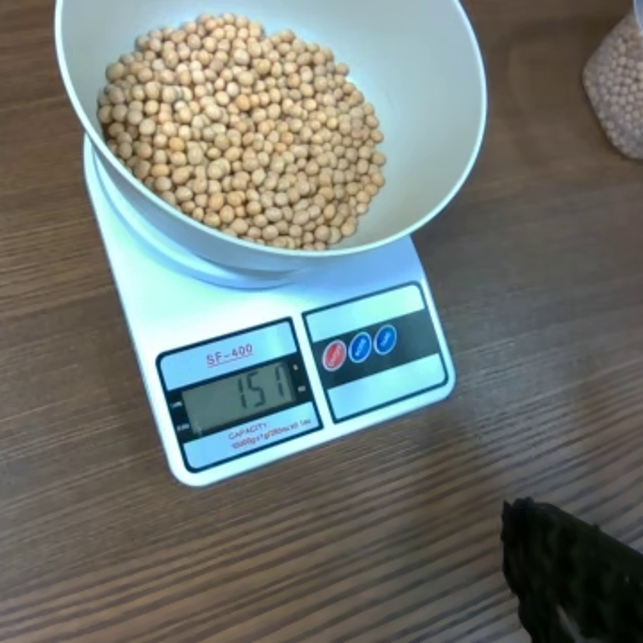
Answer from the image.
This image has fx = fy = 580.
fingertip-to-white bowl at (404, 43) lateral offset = right by 7.1 cm
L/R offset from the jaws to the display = left by 0.6 cm
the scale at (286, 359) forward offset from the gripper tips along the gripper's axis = 16.8 cm
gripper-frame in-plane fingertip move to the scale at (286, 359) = right by 1.8 cm / down by 6.4 cm
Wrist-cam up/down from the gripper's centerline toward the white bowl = up
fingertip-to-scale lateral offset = right by 1.8 cm
